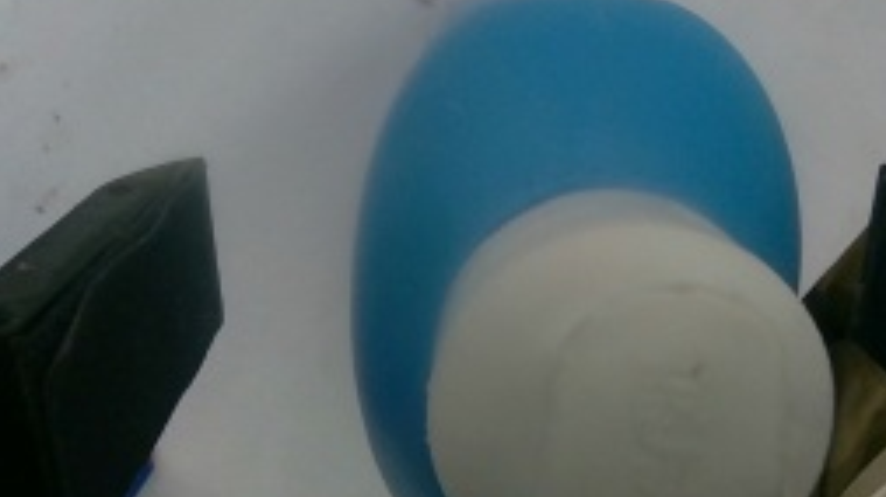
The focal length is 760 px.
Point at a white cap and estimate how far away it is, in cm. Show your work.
Pixel: (632, 397)
Edge pixels: (432, 378), (828, 378)
Apparent size = 828 − 432 = 396 px
Physical size ≈ 2.9 cm
Depth = focal length × physical size ÷ apparent size = 760 × 2.9 ÷ 396 = 5.6 cm
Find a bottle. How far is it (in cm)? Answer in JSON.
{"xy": [597, 365], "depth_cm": 5.3}
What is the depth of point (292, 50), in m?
0.240
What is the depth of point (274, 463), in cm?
26.5
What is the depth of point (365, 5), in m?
0.238
